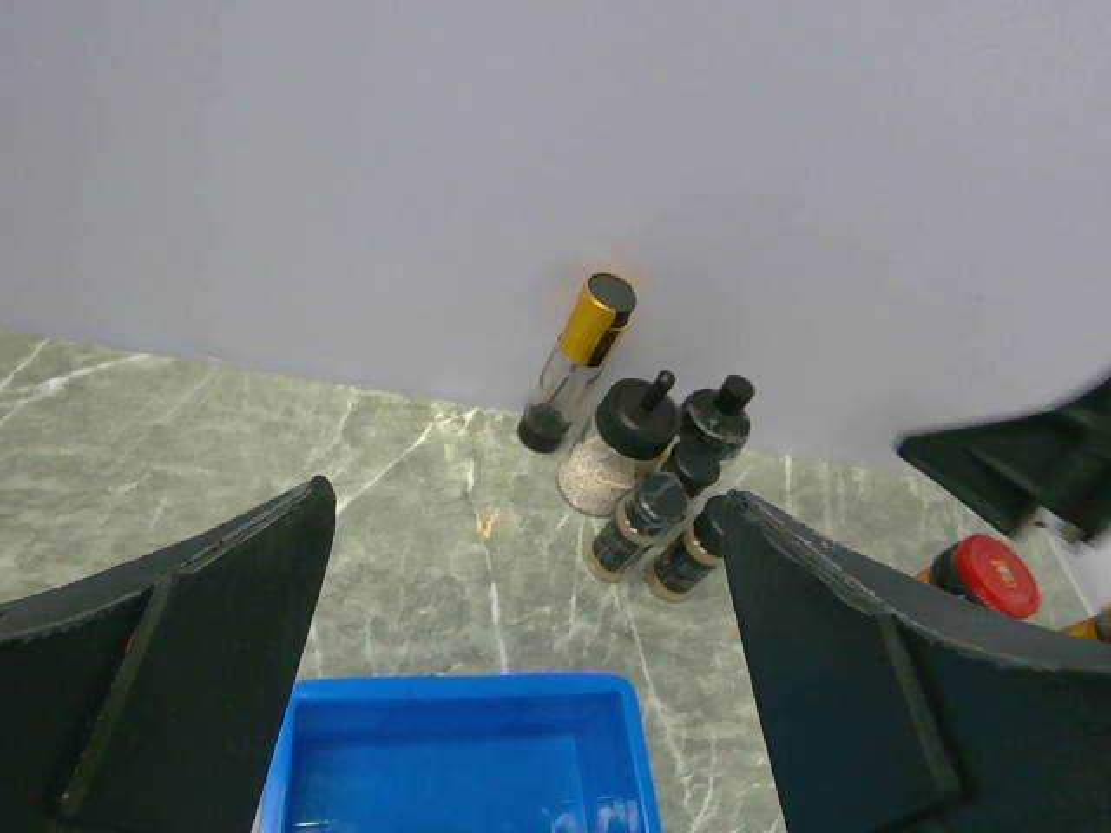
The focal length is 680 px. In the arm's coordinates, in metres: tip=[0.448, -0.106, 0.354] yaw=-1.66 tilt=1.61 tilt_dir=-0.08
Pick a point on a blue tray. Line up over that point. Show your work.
Blue tray: at (514, 754)
Where the gripper would land: (347, 820)
Error right in the image ≈ 0.095 m
Error up in the image ≈ 0.045 m
Image right, in the arm's axes = (cos(yaw), sin(yaw)) = (cos(-1.66), sin(-1.66)) = (-0.089, -0.996)
Image up, in the arm's axes = (-sin(yaw), cos(yaw)) = (0.996, -0.089)
Move = error right × image right + error up × image up = 0.095 × (-0.089, -0.996) + 0.045 × (0.996, -0.089) = (0.036, -0.099) m
New position = tip + move = (0.448, -0.106) + (0.036, -0.099) = (0.484, -0.205) m
Length of the move = √(0.036² + (-0.099)²) = 0.105 m
Already lined up (within 0.02 m)? 0.105 ≥ 0.02, so no
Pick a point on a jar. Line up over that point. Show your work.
Jar: at (631, 429)
Where the gripper would land: (347, 820)
Error right in the image ≈ 0.141 m
Error up in the image ≈ 0.244 m
Image right, in the arm's axes = (cos(yaw), sin(yaw)) = (cos(-1.66), sin(-1.66)) = (-0.089, -0.996)
Image up, in the arm's axes = (-sin(yaw), cos(yaw)) = (0.996, -0.089)
Move = error right × image right + error up × image up = 0.141 × (-0.089, -0.996) + 0.244 × (0.996, -0.089) = (0.230, -0.162) m
New position = tip + move = (0.448, -0.106) + (0.230, -0.162) = (0.678, -0.268) m
Length of the move = √(0.230² + (-0.162)²) = 0.281 m
Already lined up (within 0.02 m)? 0.281 ≥ 0.02, so no
